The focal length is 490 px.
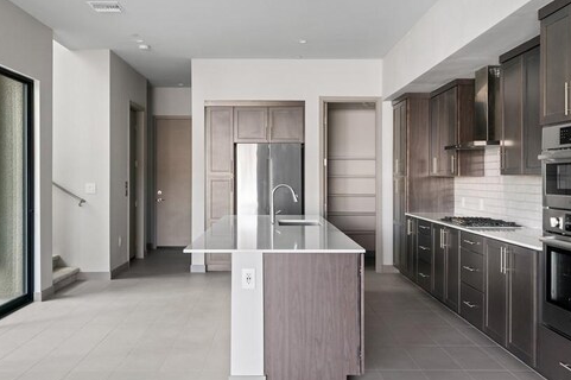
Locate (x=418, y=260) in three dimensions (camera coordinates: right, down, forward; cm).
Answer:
(152, 81, 559)

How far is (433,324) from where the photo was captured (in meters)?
4.36

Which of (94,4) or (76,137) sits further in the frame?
(76,137)

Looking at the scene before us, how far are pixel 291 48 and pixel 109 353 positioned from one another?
413cm

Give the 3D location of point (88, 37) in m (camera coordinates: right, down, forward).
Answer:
(-2.31, -1.79, 5.63)

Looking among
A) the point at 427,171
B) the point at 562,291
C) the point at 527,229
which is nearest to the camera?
the point at 562,291

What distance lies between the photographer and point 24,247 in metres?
5.01

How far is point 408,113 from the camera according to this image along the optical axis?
6.08 meters

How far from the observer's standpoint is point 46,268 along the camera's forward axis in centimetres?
528

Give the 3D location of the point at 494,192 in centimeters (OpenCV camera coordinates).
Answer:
(211, 3, 495)

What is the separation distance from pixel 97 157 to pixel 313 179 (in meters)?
2.88

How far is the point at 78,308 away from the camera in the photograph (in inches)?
192

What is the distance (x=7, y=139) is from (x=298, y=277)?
3.43 m

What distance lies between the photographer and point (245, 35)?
18.1 ft

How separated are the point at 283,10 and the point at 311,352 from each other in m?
3.21

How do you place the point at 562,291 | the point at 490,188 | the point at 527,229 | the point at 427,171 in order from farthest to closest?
the point at 427,171, the point at 490,188, the point at 527,229, the point at 562,291

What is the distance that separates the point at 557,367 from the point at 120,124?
5802 millimetres

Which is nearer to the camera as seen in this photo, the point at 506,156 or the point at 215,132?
the point at 506,156

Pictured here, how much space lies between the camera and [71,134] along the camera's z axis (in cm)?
630

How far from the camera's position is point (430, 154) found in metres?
5.97

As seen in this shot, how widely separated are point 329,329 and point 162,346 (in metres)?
1.49

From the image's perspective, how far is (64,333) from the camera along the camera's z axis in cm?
408

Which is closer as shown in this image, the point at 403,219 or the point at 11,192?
the point at 11,192
